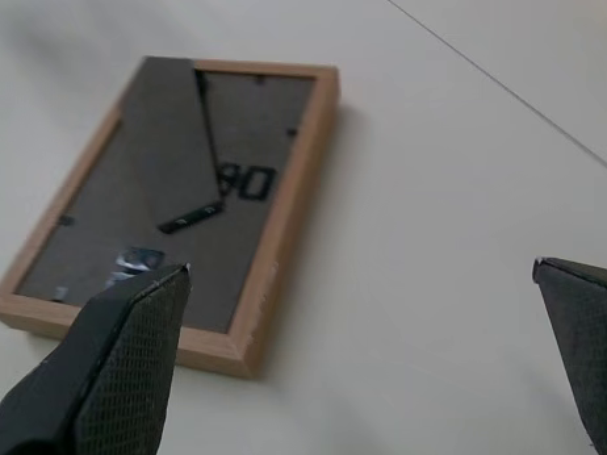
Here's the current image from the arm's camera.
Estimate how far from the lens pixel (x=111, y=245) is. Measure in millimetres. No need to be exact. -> 222
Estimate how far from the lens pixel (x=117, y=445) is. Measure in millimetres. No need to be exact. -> 67
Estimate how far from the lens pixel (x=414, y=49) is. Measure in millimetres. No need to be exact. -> 310
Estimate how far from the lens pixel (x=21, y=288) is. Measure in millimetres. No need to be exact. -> 217
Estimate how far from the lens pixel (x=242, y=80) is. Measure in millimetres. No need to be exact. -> 271
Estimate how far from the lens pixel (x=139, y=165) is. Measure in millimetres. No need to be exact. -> 244
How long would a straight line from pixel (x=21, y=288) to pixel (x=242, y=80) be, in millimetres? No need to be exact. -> 144
